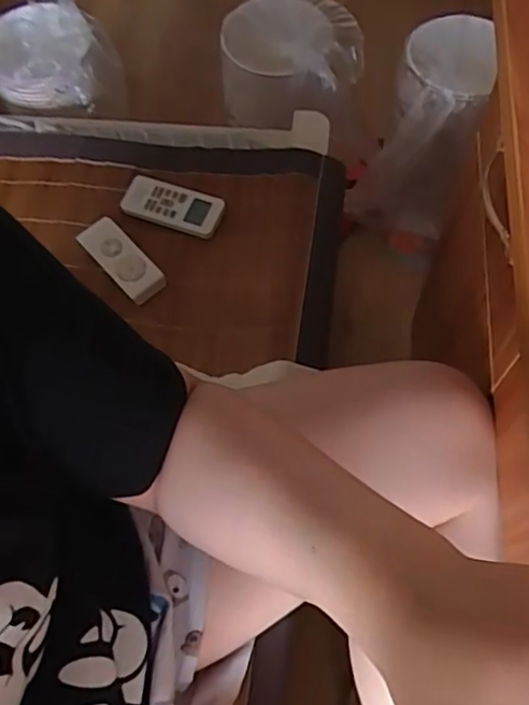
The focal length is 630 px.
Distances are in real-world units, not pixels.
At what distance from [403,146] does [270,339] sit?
15.02 inches

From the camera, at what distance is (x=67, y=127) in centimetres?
85.3

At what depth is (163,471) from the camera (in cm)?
38.2

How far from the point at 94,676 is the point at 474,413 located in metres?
0.326

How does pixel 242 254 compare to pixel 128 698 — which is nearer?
pixel 128 698

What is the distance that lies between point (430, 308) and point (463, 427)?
627 millimetres

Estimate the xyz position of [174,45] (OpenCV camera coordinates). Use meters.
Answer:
(-0.209, -0.716, 1.451)

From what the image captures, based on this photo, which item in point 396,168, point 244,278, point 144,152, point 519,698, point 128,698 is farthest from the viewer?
point 396,168

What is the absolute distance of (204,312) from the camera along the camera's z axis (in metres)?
0.742

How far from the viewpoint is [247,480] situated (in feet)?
1.049

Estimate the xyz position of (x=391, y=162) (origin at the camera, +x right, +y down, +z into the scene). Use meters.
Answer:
(0.185, -0.276, 0.906)

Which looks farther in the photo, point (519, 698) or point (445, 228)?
point (445, 228)

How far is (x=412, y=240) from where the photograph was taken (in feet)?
3.481

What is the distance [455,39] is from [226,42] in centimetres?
31.8

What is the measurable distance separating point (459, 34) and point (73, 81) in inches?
21.28

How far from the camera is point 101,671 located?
0.382 m

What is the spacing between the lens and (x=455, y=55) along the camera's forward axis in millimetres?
859

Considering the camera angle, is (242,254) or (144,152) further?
(144,152)

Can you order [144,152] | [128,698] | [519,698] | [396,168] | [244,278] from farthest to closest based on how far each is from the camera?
[396,168]
[144,152]
[244,278]
[128,698]
[519,698]

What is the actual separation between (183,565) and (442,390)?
9.69 inches

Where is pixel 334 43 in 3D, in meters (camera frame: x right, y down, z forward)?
(0.096, -0.421, 0.847)

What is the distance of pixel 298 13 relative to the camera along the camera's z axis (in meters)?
0.856

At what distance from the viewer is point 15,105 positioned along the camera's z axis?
2.989 ft
